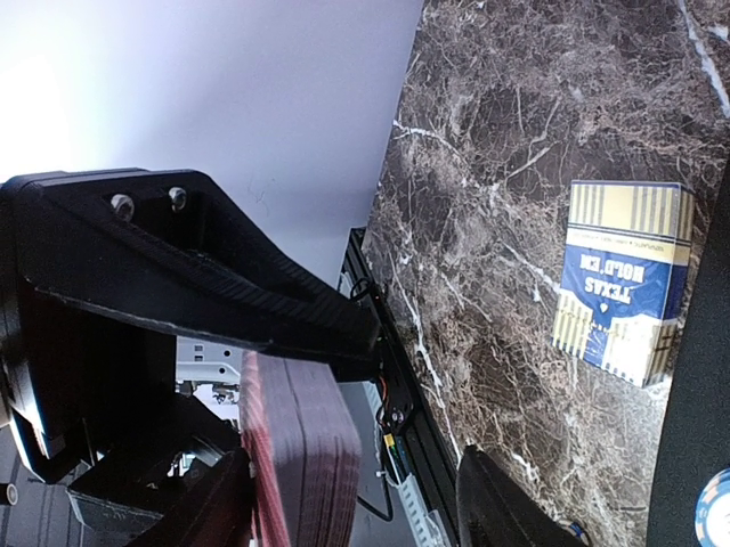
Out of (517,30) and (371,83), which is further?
(371,83)

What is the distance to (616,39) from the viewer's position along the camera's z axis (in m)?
0.155

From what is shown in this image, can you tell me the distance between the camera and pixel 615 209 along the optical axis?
0.153m

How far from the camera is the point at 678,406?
128 millimetres

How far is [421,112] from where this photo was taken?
385 mm

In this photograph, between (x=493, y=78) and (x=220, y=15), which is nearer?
(x=493, y=78)

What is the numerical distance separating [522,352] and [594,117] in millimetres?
156

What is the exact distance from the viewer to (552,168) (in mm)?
216

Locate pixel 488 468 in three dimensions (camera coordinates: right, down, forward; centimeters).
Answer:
(3.0, 4.4, 7.7)

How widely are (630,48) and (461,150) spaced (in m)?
0.177

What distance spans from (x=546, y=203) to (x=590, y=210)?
5.6 centimetres

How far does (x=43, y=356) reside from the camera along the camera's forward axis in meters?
0.075

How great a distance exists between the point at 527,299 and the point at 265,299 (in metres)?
0.211

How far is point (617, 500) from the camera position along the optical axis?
0.496 ft

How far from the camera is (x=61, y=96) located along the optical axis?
0.372m

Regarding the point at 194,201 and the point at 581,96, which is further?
the point at 581,96

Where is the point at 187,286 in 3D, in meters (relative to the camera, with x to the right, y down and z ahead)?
(-0.031, 0.002, 0.068)
